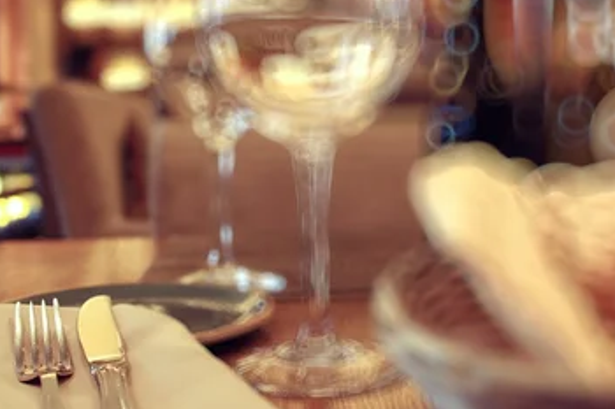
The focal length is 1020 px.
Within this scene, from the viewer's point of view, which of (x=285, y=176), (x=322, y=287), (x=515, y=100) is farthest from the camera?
(x=515, y=100)

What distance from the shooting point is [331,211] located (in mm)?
962

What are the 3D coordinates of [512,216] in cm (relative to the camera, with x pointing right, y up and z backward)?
(6, 0, -27)

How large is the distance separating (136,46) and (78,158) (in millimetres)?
3522

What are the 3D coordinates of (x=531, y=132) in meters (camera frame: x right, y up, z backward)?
(1.09, 0.35, -4.90)

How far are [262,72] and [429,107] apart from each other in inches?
67.7

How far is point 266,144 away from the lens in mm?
1138

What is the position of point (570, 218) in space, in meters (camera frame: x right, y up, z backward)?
(0.08, 0.00, -0.30)

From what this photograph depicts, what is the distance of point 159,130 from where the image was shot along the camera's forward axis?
1.26m

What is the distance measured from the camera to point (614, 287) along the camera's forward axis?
0.88 feet

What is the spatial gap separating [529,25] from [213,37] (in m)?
4.89

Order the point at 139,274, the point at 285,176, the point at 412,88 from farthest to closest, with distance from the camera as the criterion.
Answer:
the point at 412,88 → the point at 285,176 → the point at 139,274

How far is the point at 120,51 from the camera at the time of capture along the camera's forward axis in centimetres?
559

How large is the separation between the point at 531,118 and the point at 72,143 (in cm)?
317

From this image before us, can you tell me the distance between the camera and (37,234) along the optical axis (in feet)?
7.73

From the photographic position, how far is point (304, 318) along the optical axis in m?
0.59

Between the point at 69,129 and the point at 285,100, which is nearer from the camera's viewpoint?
the point at 285,100

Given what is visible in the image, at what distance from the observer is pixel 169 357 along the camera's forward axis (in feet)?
1.38

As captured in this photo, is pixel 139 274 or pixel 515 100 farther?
pixel 515 100

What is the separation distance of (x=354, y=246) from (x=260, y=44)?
36 cm

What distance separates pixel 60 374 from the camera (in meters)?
0.41

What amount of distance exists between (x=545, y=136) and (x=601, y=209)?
4734 millimetres

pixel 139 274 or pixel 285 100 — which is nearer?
pixel 285 100
